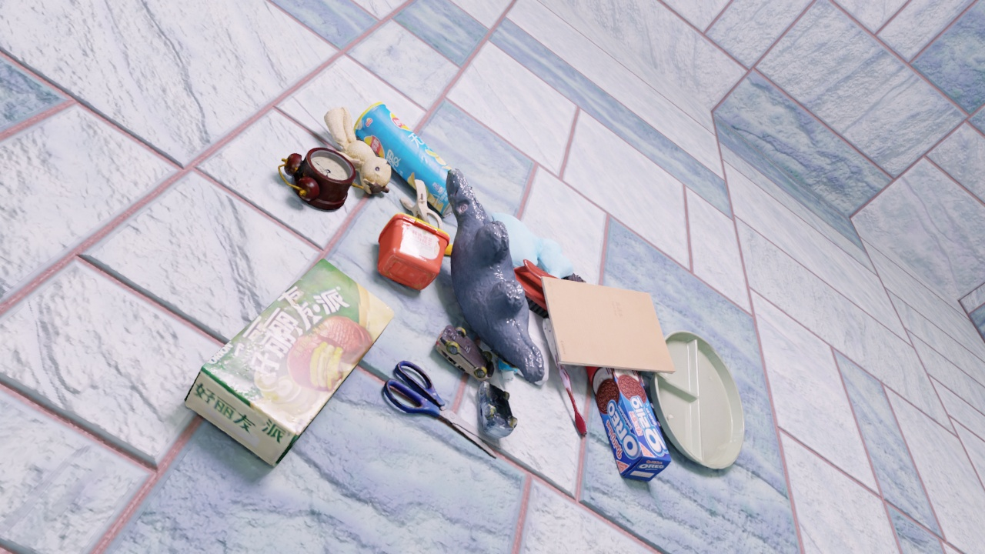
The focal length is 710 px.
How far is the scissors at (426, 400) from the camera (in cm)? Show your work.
Edge pixels: (381, 392), (496, 456)
True size across the view ≈ 16.0 cm
Size in pixels = √((496 − 381)² + (456 − 392)²) = 132 px
Depth = focal length × true size / size in pixels = 710 × 16.0 / 132 = 86.1 cm
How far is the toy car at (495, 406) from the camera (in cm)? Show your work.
Edge pixels: (496, 386), (496, 439)
True size across the view ≈ 6.8 cm
Size in pixels = 439 − 386 = 53 px
Depth = focal length × true size / size in pixels = 710 × 6.8 / 53 = 91.1 cm
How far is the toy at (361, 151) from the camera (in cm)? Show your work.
Edge pixels: (335, 107), (385, 192)
True size across the view ≈ 15.4 cm
Size in pixels = √((385 − 335)² + (192 − 107)²) = 99 px
Depth = focal length × true size / size in pixels = 710 × 15.4 / 99 = 110.4 cm
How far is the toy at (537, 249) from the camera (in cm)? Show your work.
Edge pixels: (492, 217), (573, 266)
True size across the view ≈ 16.1 cm
Size in pixels = √((573 − 492)² + (266 − 217)²) = 95 px
Depth = focal length × true size / size in pixels = 710 × 16.1 / 95 = 120.3 cm
